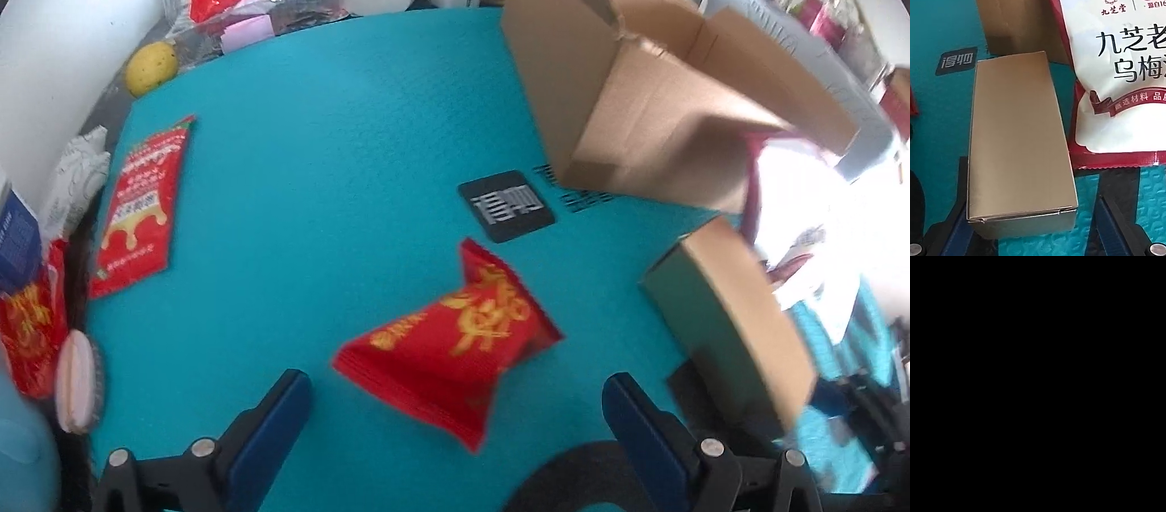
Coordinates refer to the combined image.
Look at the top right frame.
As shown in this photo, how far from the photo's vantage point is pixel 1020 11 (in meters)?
0.17

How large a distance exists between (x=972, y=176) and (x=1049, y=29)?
12.2 centimetres

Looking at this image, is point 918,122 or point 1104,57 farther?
point 918,122

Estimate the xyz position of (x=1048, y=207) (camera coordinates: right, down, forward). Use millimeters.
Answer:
(4, 31, 95)

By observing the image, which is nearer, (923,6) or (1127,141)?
(1127,141)

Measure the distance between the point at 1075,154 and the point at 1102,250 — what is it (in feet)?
0.17

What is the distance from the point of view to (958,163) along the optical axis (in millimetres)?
151

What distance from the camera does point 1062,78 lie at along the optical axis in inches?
7.47

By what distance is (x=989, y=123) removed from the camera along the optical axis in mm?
121

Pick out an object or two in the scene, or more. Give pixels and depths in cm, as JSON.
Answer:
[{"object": "gold carton", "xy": [1019, 141], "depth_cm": 11.4}]

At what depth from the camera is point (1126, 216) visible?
0.396 feet

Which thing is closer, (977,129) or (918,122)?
(977,129)

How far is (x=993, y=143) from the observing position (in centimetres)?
11.5

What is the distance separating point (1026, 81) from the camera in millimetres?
137

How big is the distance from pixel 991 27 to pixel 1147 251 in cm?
19.1

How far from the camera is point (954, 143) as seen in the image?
161 mm

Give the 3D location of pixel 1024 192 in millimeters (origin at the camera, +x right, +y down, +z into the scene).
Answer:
(-5, 26, 99)

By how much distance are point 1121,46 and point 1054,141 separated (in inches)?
2.40
